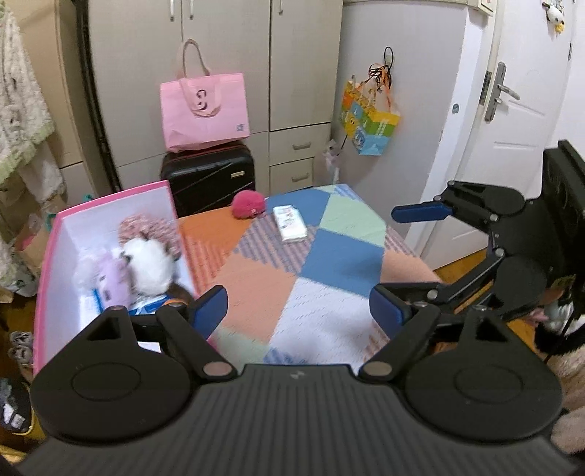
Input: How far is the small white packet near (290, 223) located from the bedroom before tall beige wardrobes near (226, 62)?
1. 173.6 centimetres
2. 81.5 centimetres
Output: 2.
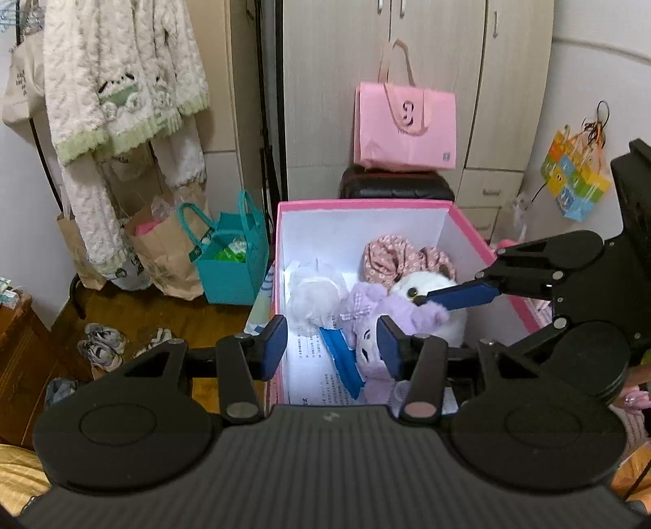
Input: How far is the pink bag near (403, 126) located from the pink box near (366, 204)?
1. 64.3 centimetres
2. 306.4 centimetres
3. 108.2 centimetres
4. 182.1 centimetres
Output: 1.
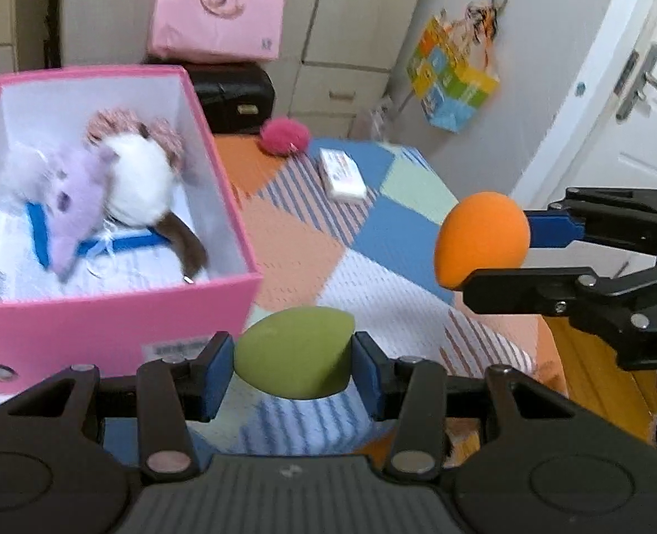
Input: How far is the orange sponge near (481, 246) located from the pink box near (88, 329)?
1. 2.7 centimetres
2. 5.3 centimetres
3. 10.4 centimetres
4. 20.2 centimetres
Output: 4.
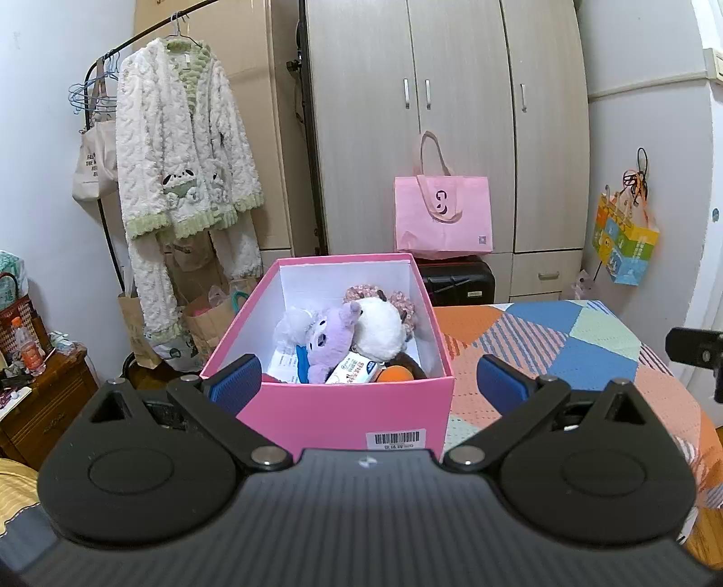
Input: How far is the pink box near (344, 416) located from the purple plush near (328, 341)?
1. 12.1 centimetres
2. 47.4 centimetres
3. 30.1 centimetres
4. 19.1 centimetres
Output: 1.
